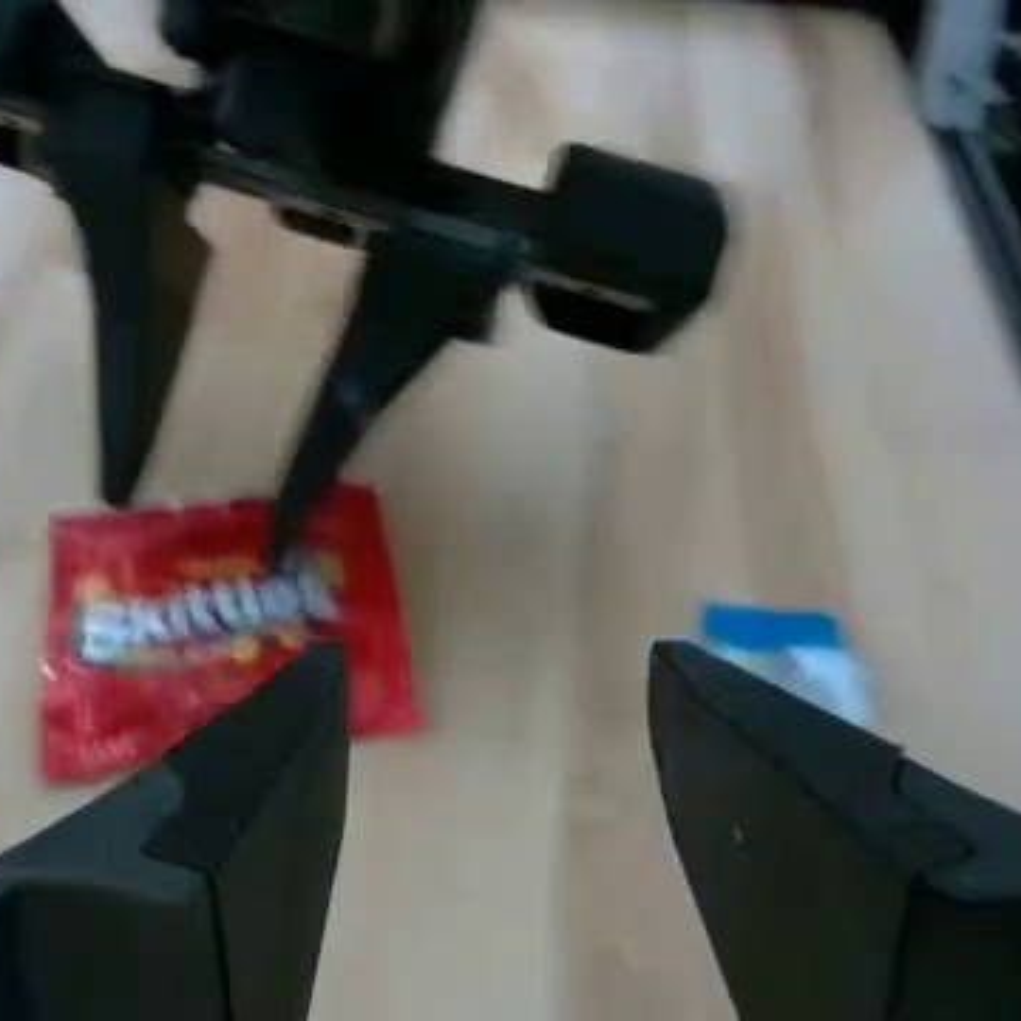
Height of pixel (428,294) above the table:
7 centimetres
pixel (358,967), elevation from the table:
0 centimetres
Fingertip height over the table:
9 centimetres
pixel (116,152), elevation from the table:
9 centimetres
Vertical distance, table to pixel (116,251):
7 centimetres
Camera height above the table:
19 centimetres
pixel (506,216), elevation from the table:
8 centimetres
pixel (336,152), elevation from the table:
9 centimetres
